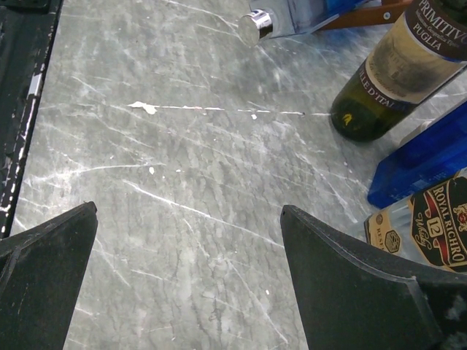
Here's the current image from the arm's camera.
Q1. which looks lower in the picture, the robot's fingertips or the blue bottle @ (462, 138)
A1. the robot's fingertips

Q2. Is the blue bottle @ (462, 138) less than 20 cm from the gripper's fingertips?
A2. nope

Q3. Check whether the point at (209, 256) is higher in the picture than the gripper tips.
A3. nope

